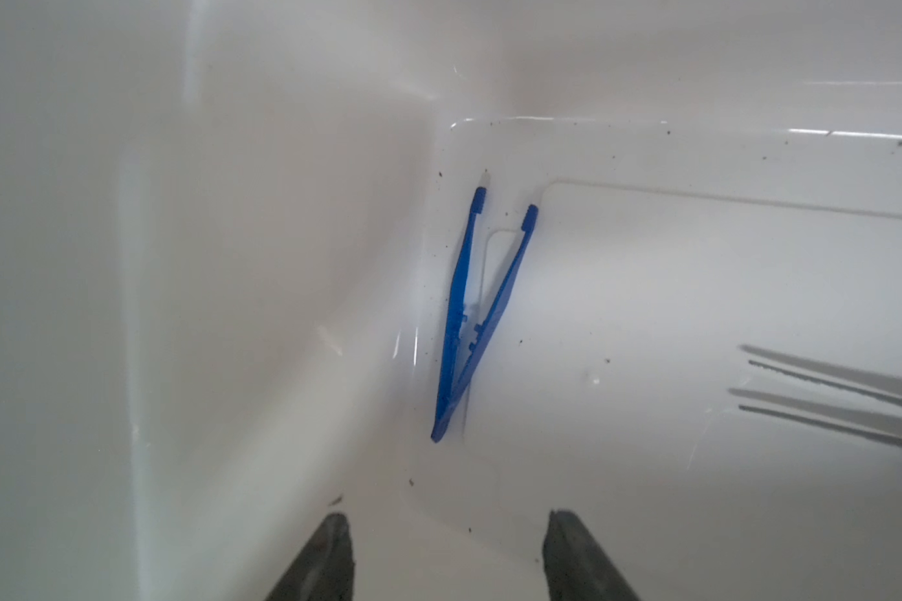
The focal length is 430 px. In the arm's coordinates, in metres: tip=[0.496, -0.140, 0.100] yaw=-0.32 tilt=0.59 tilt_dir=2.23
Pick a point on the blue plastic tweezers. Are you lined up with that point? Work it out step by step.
Blue plastic tweezers: pixel (450, 393)
Where the gripper would land: (564, 390)
Gap right in the picture ≈ -0.050 m
Gap up in the picture ≈ -0.008 m
Picture right, in the arm's axes = (cos(yaw), sin(yaw)) = (cos(-0.32), sin(-0.32)) = (0.949, -0.315)
Picture up, in the arm's axes = (-sin(yaw), cos(yaw)) = (0.315, 0.949)
Move = gap right × picture right + gap up × picture up = -0.050 × (0.949, -0.315) + (-0.008) × (0.315, 0.949) = (-0.050, 0.008) m
Target = tip + move = (0.496, -0.140) + (-0.050, 0.008) = (0.446, -0.132) m
Length of the move = √((-0.050)² + 0.008²) = 0.051 m
Lined up (within 0.02 m)? 0.051 ≥ 0.02, so no
